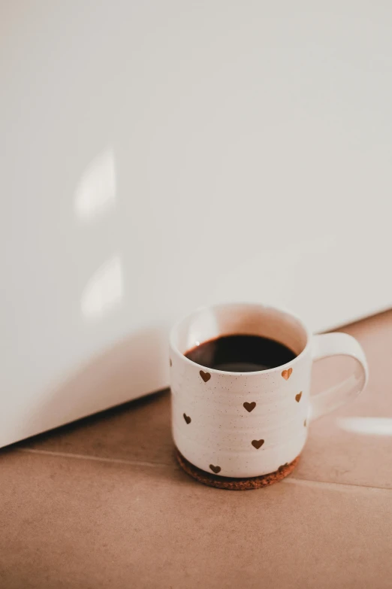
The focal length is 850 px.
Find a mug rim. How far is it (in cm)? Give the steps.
Position in the image: (239, 304)
Endpoints: (169, 338), (310, 335)
Size in pixels = √((310 - 169)² + (338 - 335)²) = 141 px
True size ≈ 8.9 cm
Depth = focal length × true size / size in pixels = 850 × 8.9 / 141 = 53.7 cm
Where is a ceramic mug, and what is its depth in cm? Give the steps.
Position in the image: (254, 398)
Endpoints: (174, 440), (347, 335)
Size in pixels = √((347 - 174)² + (440 - 335)²) = 202 px
True size ≈ 12.2 cm
Depth = focal length × true size / size in pixels = 850 × 12.2 / 202 = 51.3 cm
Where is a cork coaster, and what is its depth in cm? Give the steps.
Position in the image: (231, 480)
Endpoints: (182, 468), (288, 474)
Size in pixels = √((288 - 182)² + (474 - 468)²) = 106 px
True size ≈ 6.5 cm
Depth = focal length × true size / size in pixels = 850 × 6.5 / 106 = 52.1 cm
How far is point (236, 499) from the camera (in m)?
0.51
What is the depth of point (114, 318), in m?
0.55
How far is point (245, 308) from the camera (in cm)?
56.7
